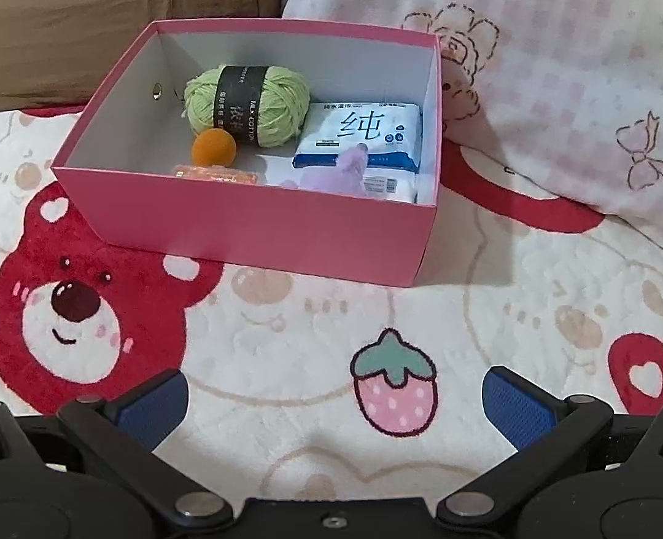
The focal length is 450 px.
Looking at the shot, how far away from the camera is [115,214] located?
0.329 meters

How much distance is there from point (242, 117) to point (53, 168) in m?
0.172

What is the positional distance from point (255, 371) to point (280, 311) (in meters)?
0.051

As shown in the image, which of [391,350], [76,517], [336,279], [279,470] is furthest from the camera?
[336,279]

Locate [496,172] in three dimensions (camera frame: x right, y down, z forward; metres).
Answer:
(0.160, -0.094, 0.418)

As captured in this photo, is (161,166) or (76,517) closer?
(76,517)

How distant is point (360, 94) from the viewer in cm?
43.3

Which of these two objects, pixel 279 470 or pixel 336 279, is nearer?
pixel 279 470

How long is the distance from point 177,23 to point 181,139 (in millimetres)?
121

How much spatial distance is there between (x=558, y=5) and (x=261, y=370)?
0.388 meters

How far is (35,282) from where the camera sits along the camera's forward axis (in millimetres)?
351

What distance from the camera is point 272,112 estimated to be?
0.385m

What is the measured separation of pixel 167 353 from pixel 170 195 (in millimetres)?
119

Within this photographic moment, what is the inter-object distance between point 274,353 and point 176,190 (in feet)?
0.443

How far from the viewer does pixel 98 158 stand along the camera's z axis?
350mm

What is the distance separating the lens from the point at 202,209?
1.002ft

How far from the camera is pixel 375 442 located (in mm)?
294

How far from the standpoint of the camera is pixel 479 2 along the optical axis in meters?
0.341

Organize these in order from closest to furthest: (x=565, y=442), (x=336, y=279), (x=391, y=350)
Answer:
(x=565, y=442), (x=391, y=350), (x=336, y=279)

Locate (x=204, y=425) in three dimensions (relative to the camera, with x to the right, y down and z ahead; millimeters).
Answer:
(-89, 109, 299)

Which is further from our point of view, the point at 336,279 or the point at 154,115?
the point at 154,115

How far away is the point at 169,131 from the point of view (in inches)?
17.66

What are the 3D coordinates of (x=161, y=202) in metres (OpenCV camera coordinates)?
(-0.120, -0.047, 0.306)
